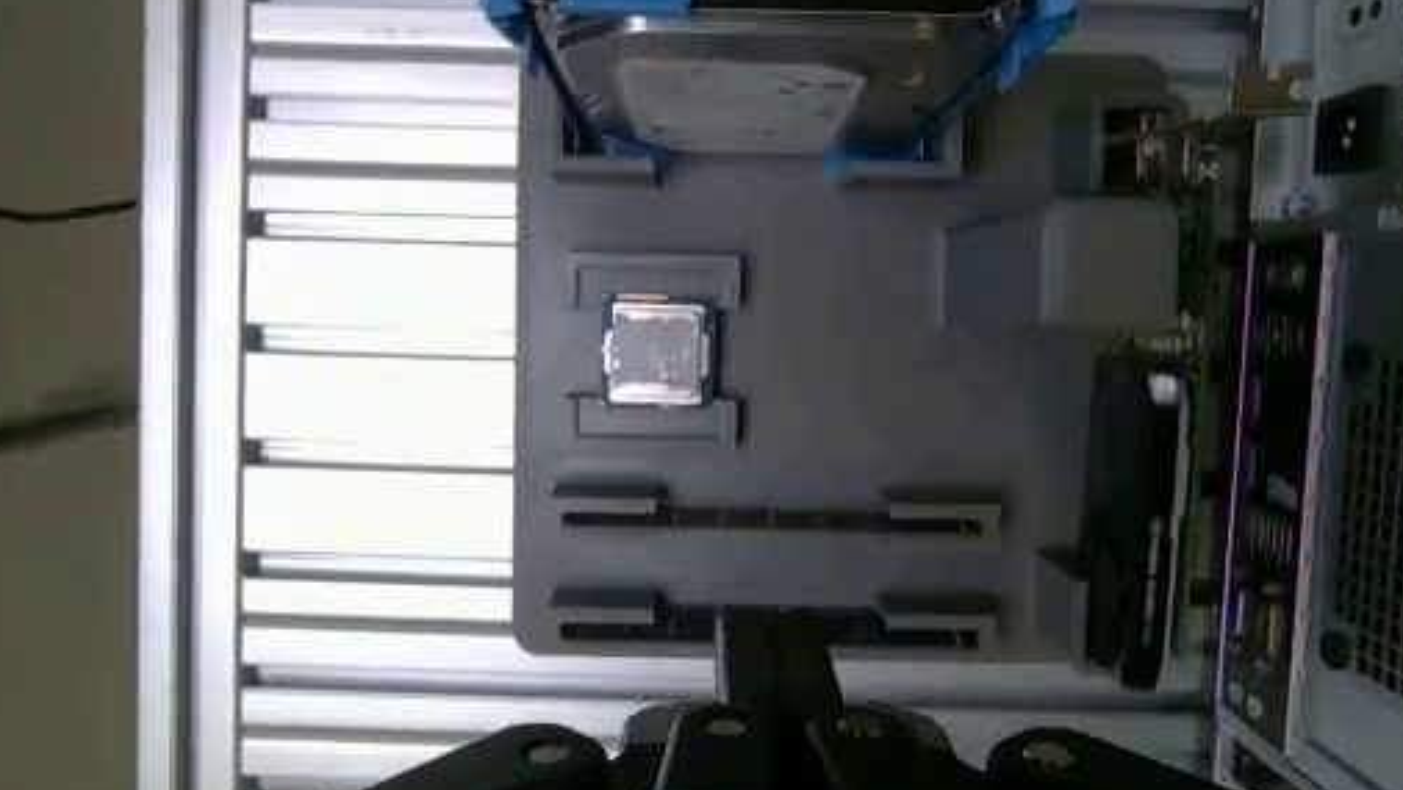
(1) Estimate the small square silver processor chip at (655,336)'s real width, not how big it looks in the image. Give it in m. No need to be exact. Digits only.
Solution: 0.03
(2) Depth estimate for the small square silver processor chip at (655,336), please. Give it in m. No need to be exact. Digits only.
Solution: 0.36
